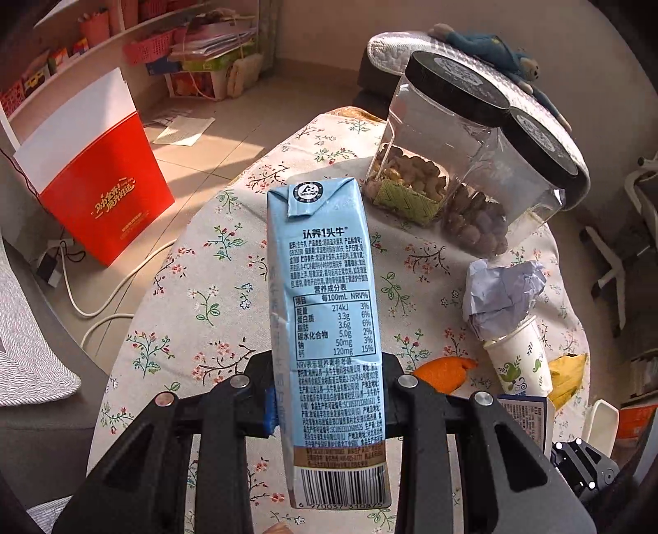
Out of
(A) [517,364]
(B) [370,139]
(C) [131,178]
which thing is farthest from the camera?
(C) [131,178]

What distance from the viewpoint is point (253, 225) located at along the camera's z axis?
0.239 m

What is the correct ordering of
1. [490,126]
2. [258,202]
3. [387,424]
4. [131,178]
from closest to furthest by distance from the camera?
[387,424], [490,126], [258,202], [131,178]

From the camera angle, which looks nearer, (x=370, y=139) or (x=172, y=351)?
(x=172, y=351)

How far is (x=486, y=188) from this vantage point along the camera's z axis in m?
0.187

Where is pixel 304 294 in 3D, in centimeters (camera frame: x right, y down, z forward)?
(-0.6, 0.7, 7.6)

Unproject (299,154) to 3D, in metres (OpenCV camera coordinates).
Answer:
(-0.031, -0.146, 0.290)

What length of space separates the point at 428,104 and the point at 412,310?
0.175 meters

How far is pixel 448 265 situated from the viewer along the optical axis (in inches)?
9.27

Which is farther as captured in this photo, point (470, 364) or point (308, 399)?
point (470, 364)

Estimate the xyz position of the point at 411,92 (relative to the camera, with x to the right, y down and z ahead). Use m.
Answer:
(0.065, -0.134, 0.146)

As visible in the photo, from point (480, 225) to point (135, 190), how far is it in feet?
2.029

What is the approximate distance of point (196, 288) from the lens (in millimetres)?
205

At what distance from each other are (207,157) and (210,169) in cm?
5.5

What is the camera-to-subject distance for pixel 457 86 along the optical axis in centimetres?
11.8

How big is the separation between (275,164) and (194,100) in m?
0.909

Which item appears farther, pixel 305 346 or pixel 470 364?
pixel 470 364

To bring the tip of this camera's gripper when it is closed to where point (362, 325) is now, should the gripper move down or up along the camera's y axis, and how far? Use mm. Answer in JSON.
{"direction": "up", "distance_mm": 19}

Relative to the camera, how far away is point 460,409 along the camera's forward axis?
6.6 centimetres

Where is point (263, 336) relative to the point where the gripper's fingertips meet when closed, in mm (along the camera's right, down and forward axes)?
(-49, 17, 66)

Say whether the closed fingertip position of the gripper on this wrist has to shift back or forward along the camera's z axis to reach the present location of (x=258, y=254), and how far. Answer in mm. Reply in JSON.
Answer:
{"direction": "forward", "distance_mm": 96}

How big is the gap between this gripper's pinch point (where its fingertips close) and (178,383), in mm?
136

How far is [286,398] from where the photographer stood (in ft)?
0.226

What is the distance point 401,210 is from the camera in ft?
0.829

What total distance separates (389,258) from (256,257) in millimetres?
123

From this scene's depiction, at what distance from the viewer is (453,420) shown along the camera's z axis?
0.204ft
